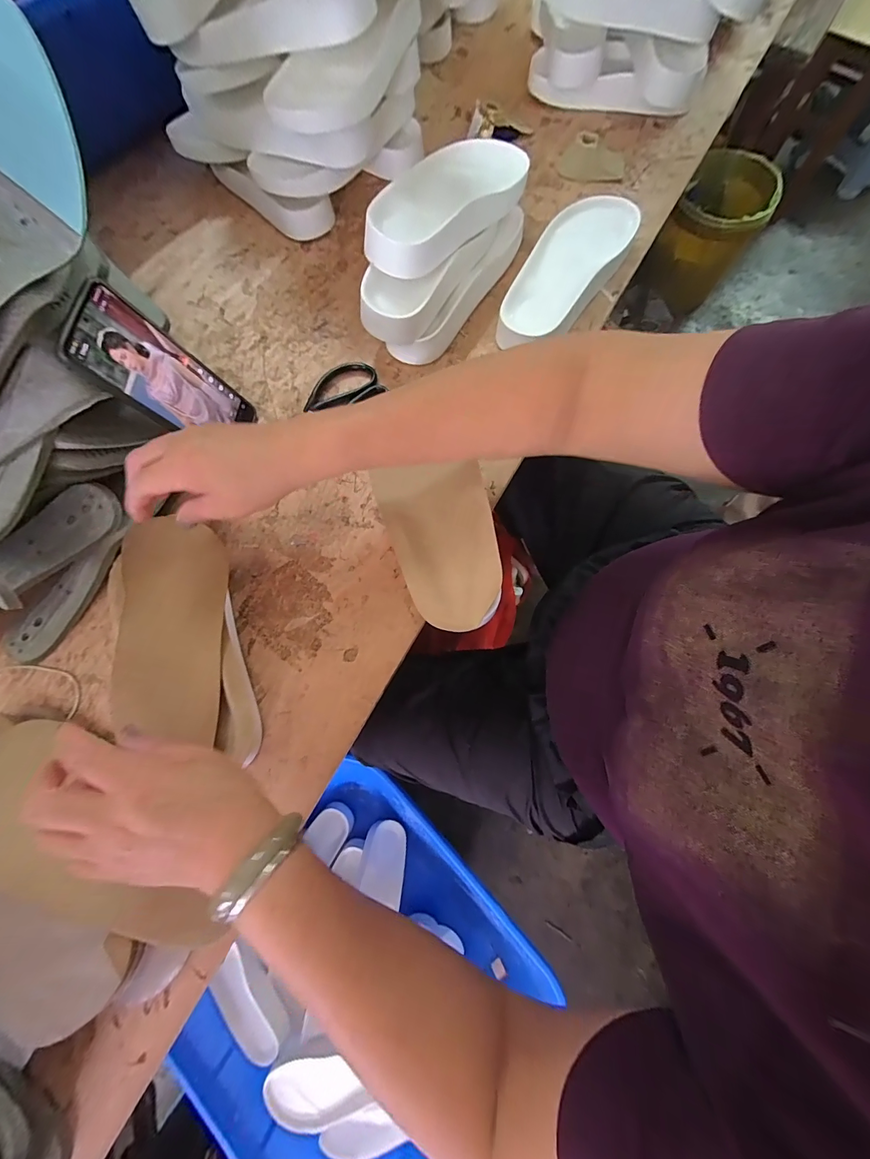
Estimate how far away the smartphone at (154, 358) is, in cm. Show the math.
Edges: (88, 282), (254, 421)
Actual span across the view ≈ 20.1 cm
Apparent span = sqrt((254 - 88)^2 + (421 - 282)^2) = 217 px
Focal length ≈ 400 px
Depth = focal length * actual span / apparent span = 400 * 20.1 / 217 = 37.1 cm
